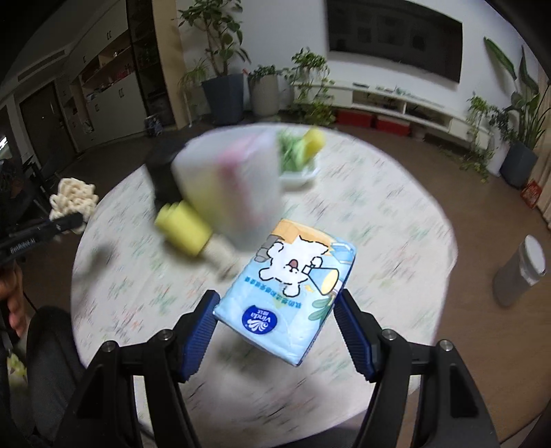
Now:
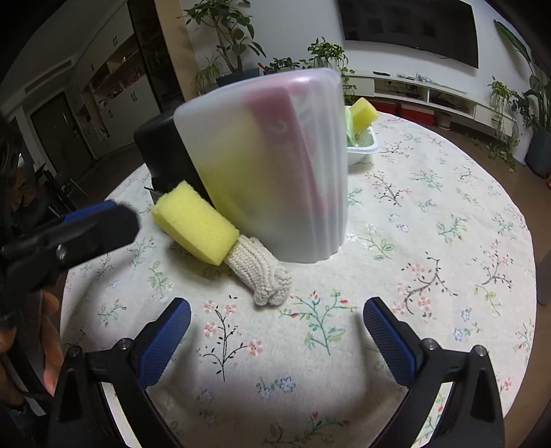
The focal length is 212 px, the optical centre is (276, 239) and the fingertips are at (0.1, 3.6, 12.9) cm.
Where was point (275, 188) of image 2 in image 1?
[230, 211]
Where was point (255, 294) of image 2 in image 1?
[218, 271]
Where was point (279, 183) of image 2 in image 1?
[232, 209]
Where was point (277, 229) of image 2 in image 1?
[232, 233]
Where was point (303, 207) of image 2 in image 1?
[245, 222]
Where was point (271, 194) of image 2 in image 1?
[228, 214]
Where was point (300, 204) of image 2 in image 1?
[243, 221]
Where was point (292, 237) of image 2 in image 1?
[240, 238]
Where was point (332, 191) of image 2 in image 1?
[264, 213]
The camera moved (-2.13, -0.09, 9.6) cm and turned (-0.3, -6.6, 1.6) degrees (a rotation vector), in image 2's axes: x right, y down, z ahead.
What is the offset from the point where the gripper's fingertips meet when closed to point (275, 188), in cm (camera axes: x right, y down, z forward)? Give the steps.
Same point in image 1: (230, 211)
Lens distortion: small
Without the rotation = (230, 211) rotated by (0.3, 6.6, -1.6) degrees = (254, 211)
Disparity in y = 211 - 188 = 23 px
Pixels from centre = 211 - 239 = -28 px
Depth = (focal length * move down - pixels from centre * move ahead) / disparity = (212 * (-0.09) - (-28) * 9.6) / 23 = (-19.08 - (-268.8)) / 23 = 249.72 / 23 = 10.9 cm
Right of the camera = (x - centre x) * depth / focal length = (275 - 276) * 10.9 / 212 = -0.1 cm
Down from the camera = (y - centre y) * depth / focal length = (188 - 239) * 10.9 / 212 = -2.6 cm
From the fingertips = (right, down, depth) - fingertips = (-0.1, -2.6, 10.9) - (0.1, 3.6, 12.9) = (-0.2, -6.2, -2.0) cm
Between the fingers? no
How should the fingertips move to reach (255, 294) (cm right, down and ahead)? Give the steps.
Same point in image 1: (218, 271)
Lens distortion: small
Without the rotation = (218, 271) rotated by (0.3, 6.6, -1.6) degrees = (244, 270)
Disparity in y = 270 - 294 = -24 px
Pixels from centre = 270 - 239 = 31 px
Depth = (focal length * move down - pixels from centre * move ahead) / disparity = (212 * (-0.09) - 31 * 9.6) / (-24) = (-19.08 - 297.6) / (-24) = -316.68 / (-24) = 13.2 cm
Right of the camera = (x - centre x) * depth / focal length = (255 - 276) * 13.2 / 212 = -1.3 cm
Down from the camera = (y - centre y) * depth / focal length = (294 - 239) * 13.2 / 212 = 3.4 cm
From the fingertips = (right, down, depth) - fingertips = (-1.3, 3.4, 13.2) - (0.1, 3.6, 12.9) = (-1.4, -0.2, 0.3) cm
Between the fingers? yes
